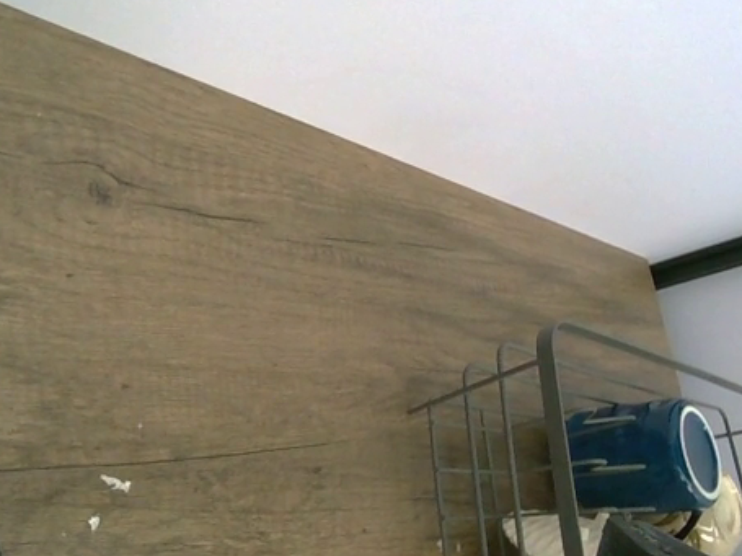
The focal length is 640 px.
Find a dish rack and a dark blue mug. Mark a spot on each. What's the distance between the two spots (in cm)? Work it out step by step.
Dish rack: pixel (490, 445), depth ~ 48.6 cm
Dark blue mug: pixel (641, 455), depth ~ 47.1 cm
Offset across the image ~ 10.9 cm
Depth offset = 48.6 - 47.1 = 1.5 cm
Total distance = sqrt(offset across the image**2 + depth offset**2) = sqrt(10.9**2 + 1.5**2) = 11.0 cm
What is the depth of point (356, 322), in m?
0.424
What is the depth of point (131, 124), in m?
0.347
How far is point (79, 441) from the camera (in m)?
0.284
